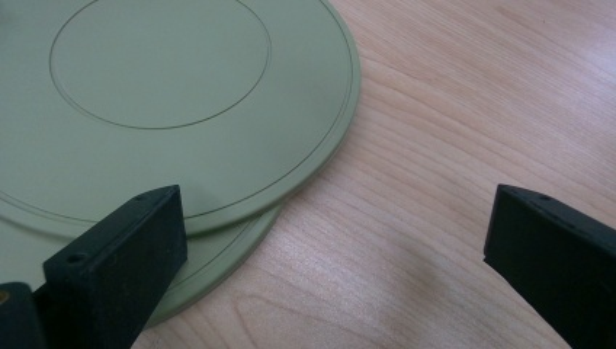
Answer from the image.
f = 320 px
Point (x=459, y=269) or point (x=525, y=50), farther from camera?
Point (x=525, y=50).
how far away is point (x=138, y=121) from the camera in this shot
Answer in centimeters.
Around 9.8 cm.
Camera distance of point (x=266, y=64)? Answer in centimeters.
Around 12.6 cm.
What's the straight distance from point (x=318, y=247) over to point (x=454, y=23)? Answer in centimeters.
Around 15.7 cm.
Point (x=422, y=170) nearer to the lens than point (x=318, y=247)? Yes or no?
No.
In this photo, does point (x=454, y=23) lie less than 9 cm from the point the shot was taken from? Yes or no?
No.
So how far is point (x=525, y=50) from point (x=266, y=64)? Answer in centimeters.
Around 15.6 cm.
